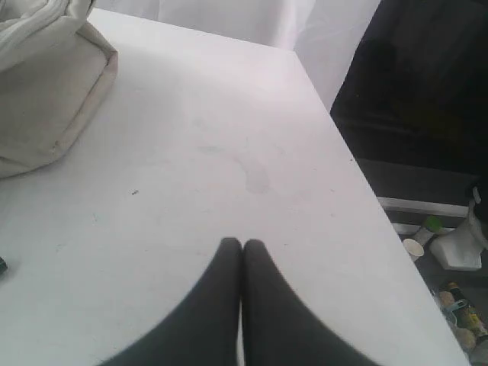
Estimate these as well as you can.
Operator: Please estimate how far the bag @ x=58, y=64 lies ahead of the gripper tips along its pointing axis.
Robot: 28.6 centimetres
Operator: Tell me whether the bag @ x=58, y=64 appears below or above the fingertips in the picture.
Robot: above
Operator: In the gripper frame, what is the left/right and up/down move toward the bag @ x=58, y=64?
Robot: left: 17.1 centimetres, up: 3.4 centimetres
